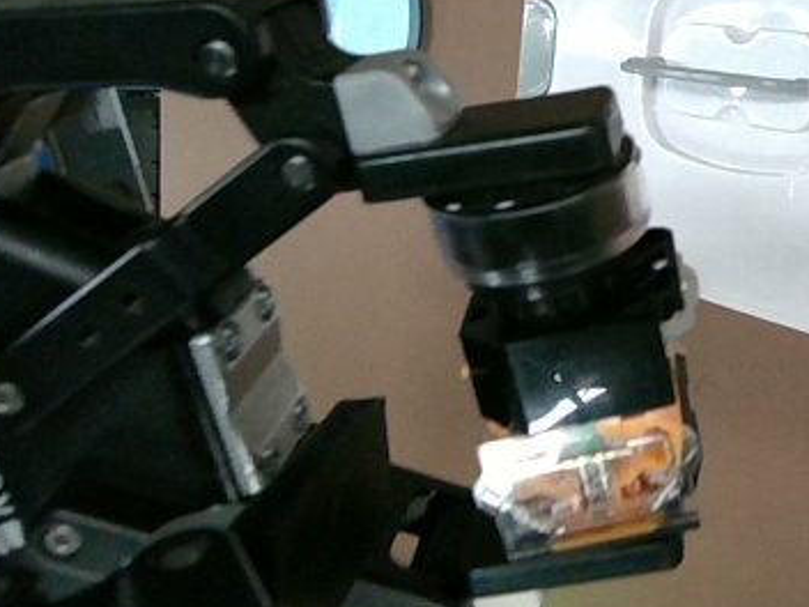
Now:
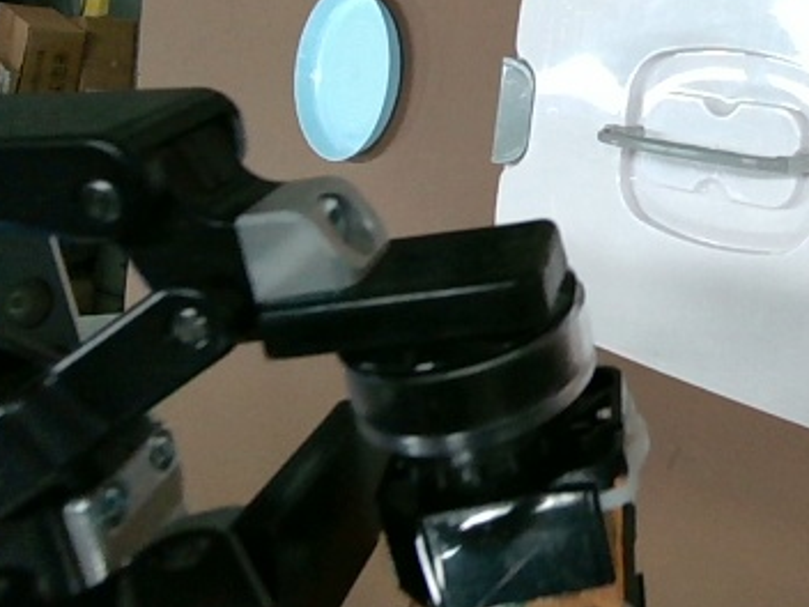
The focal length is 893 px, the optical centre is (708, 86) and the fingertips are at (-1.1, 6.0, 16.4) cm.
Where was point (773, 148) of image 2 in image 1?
[792, 71]
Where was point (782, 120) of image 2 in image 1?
[801, 45]
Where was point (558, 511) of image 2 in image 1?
[624, 339]
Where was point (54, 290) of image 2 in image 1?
[131, 189]
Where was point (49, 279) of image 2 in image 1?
[127, 181]
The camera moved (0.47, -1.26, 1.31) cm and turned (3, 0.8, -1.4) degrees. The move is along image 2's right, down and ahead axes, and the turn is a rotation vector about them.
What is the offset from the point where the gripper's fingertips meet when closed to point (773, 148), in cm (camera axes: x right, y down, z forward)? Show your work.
Same point in image 1: (792, 71)
Lens distortion: small
Without the rotation = (792, 71) rotated by (-3, -0.8, 1.4) degrees = (779, 120)
Disparity in y = 120 - 148 = -28 px
Pixels from centre = 120 - 86 = 34 px
Depth = (focal length * move down - pixels from centre * move ahead) / disparity = (893 * (-1.26) - 34 * 1.31) / (-28) = (-1125.18 - 44.54) / (-28) = -1169.72 / (-28) = 41.8 cm
Right of the camera = (x - centre x) * depth / focal length = (773 - 708) * 41.8 / 893 = 3.0 cm
Down from the camera = (y - centre y) * depth / focal length = (148 - 86) * 41.8 / 893 = 2.9 cm
Offset = (right, down, depth) - fingertips = (3.0, 2.9, 41.8) - (-1.1, 6.0, 16.4) = (4.1, -3.1, 25.4) cm
Between the fingers? no
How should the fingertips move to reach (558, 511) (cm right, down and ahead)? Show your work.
Same point in image 1: (624, 339)
Lens distortion: small
Without the rotation = (624, 339) rotated by (-3, -0.8, 1.4) degrees = (603, 388)
Disparity in y = 388 - 511 = -123 px
Pixels from centre = 388 - 86 = 302 px
Depth = (focal length * move down - pixels from centre * move ahead) / disparity = (893 * (-1.26) - 302 * 1.31) / (-123) = (-1125.18 - 395.62) / (-123) = -1520.8 / (-123) = 12.4 cm
Right of the camera = (x - centre x) * depth / focal length = (558 - 708) * 12.4 / 893 = -2.1 cm
Down from the camera = (y - centre y) * depth / focal length = (511 - 86) * 12.4 / 893 = 5.9 cm
Offset = (right, down, depth) - fingertips = (-2.1, 5.9, 12.4) - (-1.1, 6.0, 16.4) = (-1.0, -0.1, -4.0) cm
Between the fingers? maybe
